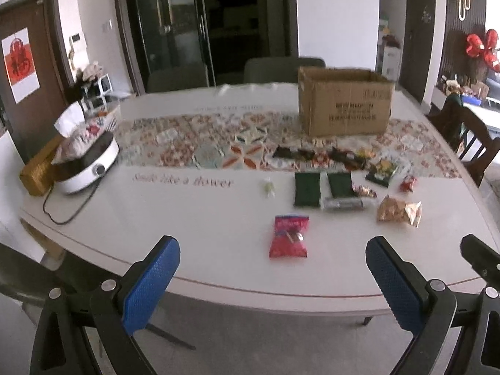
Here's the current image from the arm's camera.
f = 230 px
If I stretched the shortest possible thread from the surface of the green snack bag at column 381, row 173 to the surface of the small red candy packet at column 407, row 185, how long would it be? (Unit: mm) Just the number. 24
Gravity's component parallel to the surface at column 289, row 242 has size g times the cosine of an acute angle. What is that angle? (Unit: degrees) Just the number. 88
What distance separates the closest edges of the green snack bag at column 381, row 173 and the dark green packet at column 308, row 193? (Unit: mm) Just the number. 102
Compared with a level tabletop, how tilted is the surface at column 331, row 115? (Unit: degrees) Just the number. 89
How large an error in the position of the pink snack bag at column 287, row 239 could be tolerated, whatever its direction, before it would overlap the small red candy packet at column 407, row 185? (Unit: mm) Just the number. 206
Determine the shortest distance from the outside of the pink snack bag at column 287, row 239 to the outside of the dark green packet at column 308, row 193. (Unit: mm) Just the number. 37
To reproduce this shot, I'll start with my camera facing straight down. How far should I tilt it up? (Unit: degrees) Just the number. 46
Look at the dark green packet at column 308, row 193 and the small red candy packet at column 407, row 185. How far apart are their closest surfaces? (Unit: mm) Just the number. 166
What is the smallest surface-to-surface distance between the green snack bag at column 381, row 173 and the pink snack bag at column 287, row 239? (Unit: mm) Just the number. 169
